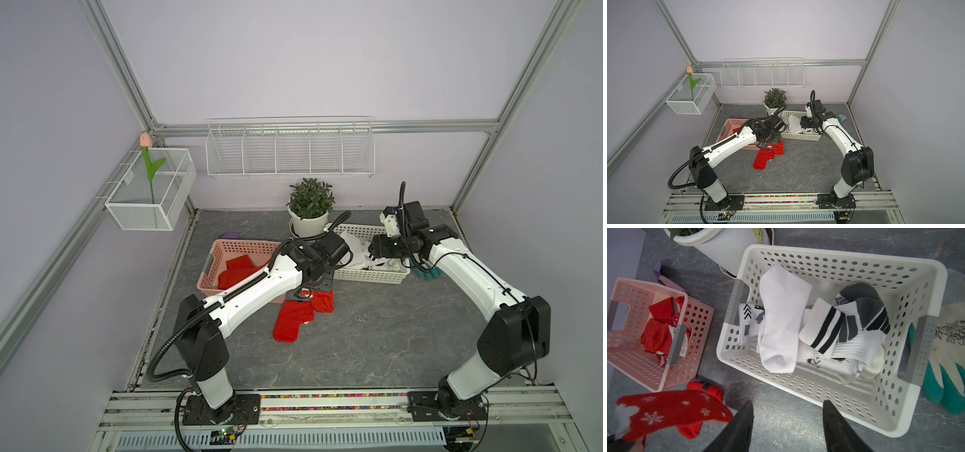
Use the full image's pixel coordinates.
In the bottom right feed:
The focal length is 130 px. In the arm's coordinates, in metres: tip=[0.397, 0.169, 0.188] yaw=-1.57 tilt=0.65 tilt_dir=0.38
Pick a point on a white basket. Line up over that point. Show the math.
White basket: at (925, 276)
Spot straight below the gripper: (809, 375)
Offset right in the image: about 0.160 m
Offset up in the image: about 0.134 m
Image right, in the arm's axes = (cos(yaw), sin(yaw)) = (cos(-1.57), sin(-1.57)) = (0.001, -1.000)
Image up, in the arm's axes = (-sin(yaw), cos(yaw)) = (1.000, 0.001)
Move = offset right * image right + offset up * image up = 0.160 * (0.001, -1.000) + 0.134 * (1.000, 0.001) = (0.134, -0.160) m
Goal = tip + move = (0.397, 0.169) + (0.134, -0.160) = (0.531, 0.009) m
Length of the move = sqrt(0.134^2 + (-0.160)^2) = 0.209 m
Lined up already (within 0.02 m)? 0.209 >= 0.02, so no
